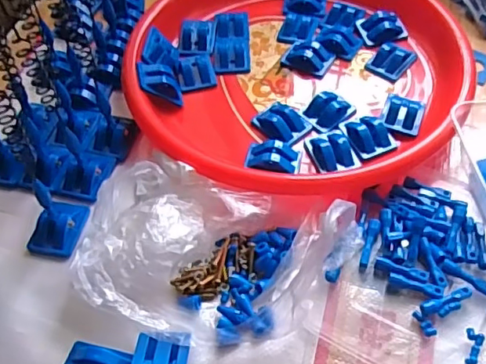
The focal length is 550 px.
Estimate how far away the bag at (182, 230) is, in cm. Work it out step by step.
Edges: (86, 224), (325, 283)
Actual size ~ 16.8 cm
Size in the image = sqrt((325 - 86)**2 + (283 - 224)**2) = 246 px
Distance from the camera = focal length * actual size / size in the image = 550 * 16.8 / 246 = 37.6 cm
